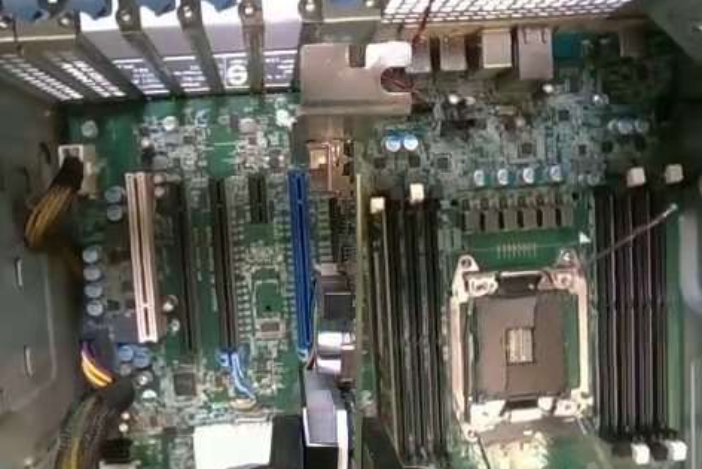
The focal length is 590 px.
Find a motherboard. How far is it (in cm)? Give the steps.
Position in the image: (504, 355)
Opposite edges: (82, 300), (677, 282)
Apparent size = √((677 - 82)² + (300 - 282)²) = 595 px
True size ≈ 31.9 cm
Depth = focal length × true size / apparent size = 590 × 31.9 / 595 = 31.6 cm
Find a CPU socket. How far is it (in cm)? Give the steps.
Position in the image: (518, 320)
Opposite edges: (516, 270), (523, 422)
Apparent size = √((523 - 516)² + (422 - 270)²) = 152 px
True size ≈ 8.1 cm
Depth = focal length × true size / apparent size = 590 × 8.1 / 152 = 31.4 cm
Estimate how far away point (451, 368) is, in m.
0.31
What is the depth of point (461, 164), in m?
0.31
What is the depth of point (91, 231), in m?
0.30
